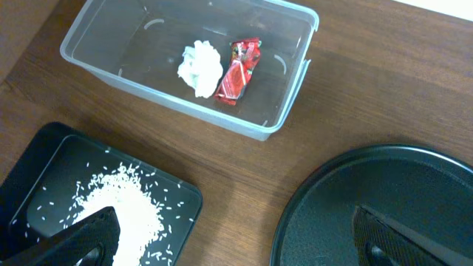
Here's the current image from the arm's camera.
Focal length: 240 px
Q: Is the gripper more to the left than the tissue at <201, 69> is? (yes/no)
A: no
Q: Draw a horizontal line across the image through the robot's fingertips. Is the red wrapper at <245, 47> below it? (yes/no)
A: No.
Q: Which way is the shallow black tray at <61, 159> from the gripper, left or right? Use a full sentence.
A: Horizontally, the shallow black tray at <61, 159> is offset from the gripper to the left.
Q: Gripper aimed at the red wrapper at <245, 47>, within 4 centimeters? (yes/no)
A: yes
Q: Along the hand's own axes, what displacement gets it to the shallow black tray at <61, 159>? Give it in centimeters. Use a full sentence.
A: In the gripper frame, the offset from the fingertips to the shallow black tray at <61, 159> is 27.7 centimeters to the left, 13.0 centimeters down and 24.9 centimeters forward.
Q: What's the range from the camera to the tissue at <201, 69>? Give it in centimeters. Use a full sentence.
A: Looking through the camera, the tissue at <201, 69> is about 37.3 centimeters away.
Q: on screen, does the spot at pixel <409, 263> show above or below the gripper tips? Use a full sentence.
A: The spot at pixel <409, 263> appears below the gripper tips in the image.
